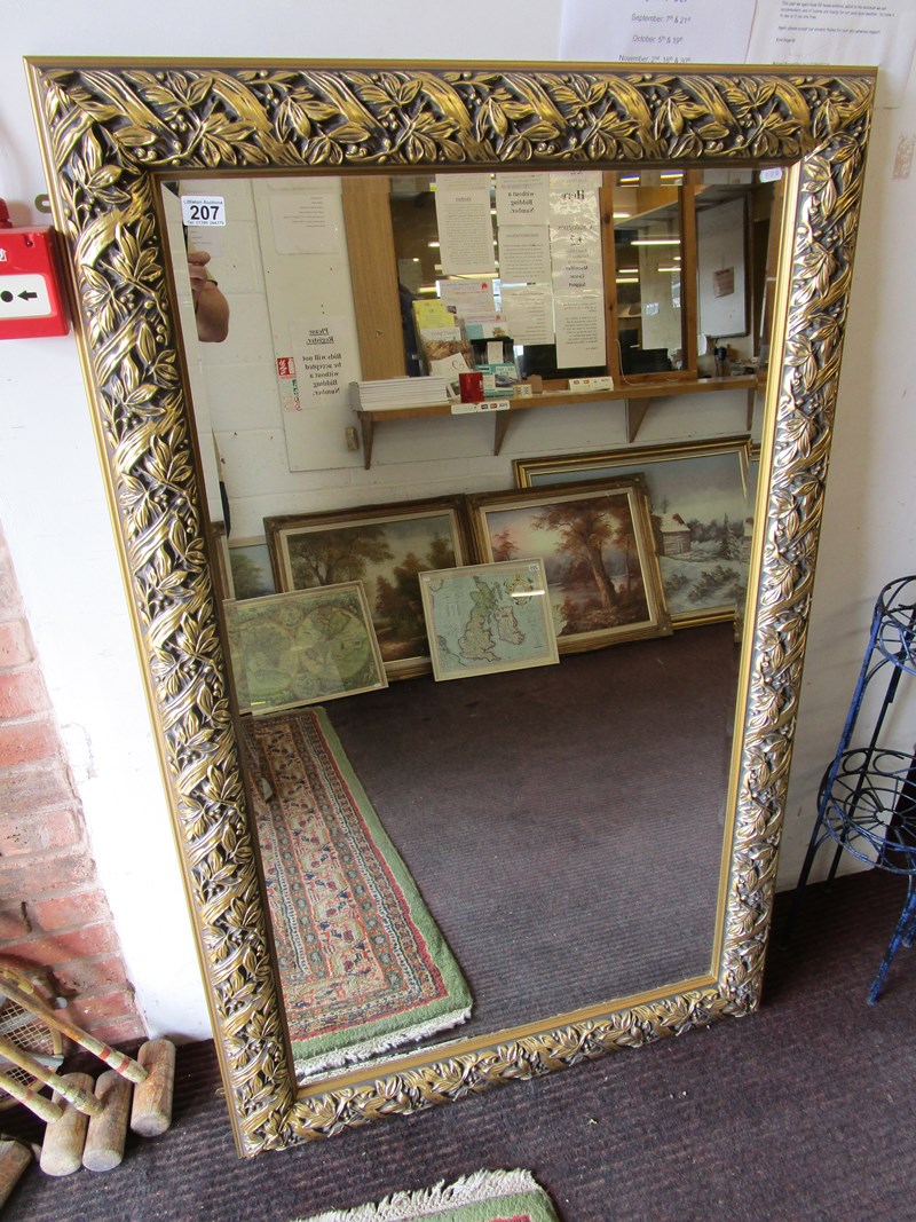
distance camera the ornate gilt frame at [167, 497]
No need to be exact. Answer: 966 mm
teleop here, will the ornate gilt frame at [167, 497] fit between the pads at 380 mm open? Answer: no
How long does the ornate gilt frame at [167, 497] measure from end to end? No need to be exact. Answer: 1130 mm
